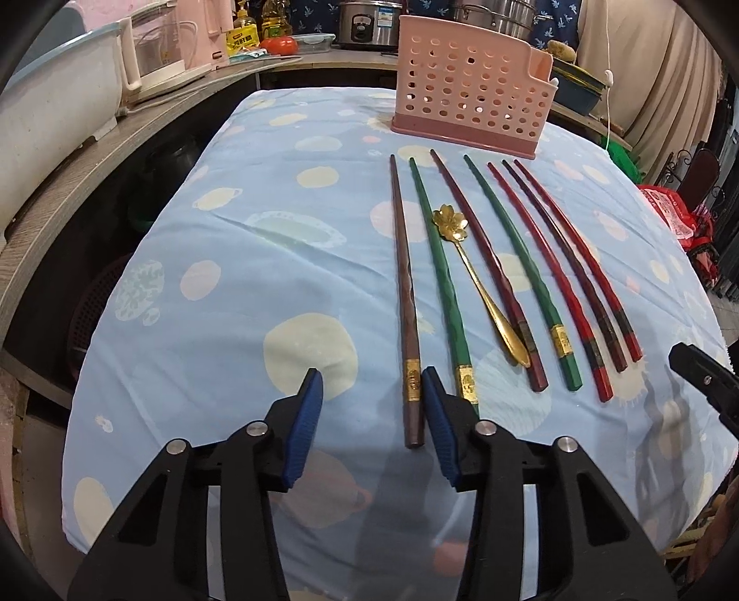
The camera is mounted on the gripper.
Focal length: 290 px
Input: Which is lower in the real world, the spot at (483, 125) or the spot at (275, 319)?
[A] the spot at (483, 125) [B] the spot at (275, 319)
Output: [B]
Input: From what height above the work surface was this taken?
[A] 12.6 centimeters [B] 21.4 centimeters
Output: [A]
